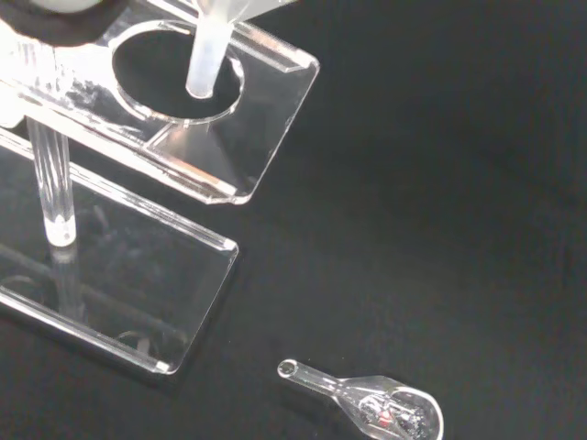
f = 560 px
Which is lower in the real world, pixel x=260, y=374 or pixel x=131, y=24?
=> Pixel x=260, y=374.
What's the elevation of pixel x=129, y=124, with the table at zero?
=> 7.1 in.
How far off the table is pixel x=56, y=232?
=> 0.7 in.
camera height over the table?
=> 13.3 in.
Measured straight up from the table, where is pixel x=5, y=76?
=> 7.0 in.
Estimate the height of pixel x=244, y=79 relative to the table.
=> 7.1 in.
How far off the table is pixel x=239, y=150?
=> 7.2 in.
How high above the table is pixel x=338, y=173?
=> 0.0 in.
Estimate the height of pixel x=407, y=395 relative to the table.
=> 0.7 in.
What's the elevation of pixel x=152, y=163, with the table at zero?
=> 7.1 in.
